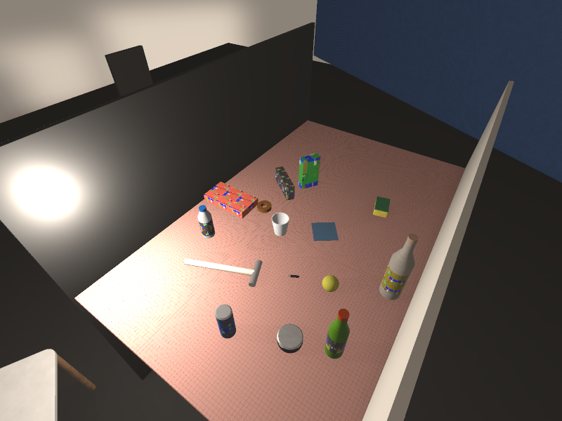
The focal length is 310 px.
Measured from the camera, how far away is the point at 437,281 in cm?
61.3

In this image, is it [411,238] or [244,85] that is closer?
[411,238]

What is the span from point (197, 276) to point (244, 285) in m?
0.193

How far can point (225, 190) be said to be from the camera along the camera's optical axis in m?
1.517

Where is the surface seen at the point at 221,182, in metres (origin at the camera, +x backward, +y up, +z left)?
(-1.562, 0.142, 0.303)

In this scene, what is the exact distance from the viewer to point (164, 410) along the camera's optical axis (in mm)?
1587

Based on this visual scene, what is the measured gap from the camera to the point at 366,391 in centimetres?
90.1

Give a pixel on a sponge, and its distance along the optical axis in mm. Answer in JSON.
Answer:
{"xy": [381, 207], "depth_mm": 1424}

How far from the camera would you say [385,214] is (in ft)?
4.650

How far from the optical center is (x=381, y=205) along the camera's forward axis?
4.695 ft

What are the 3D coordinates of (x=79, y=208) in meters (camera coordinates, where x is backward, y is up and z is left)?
(-1.008, 0.006, 0.664)

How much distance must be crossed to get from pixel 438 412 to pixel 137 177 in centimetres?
184.0

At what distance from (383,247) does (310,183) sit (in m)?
0.495

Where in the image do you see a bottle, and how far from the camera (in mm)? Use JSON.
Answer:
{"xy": [206, 222], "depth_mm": 1274}

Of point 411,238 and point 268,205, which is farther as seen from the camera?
point 268,205

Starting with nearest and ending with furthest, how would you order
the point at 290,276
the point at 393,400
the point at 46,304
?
the point at 393,400
the point at 290,276
the point at 46,304

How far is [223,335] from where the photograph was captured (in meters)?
1.004

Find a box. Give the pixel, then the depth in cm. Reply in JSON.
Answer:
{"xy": [231, 199], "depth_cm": 146.7}

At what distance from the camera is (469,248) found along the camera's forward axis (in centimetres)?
238.3

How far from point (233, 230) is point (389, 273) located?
0.680m
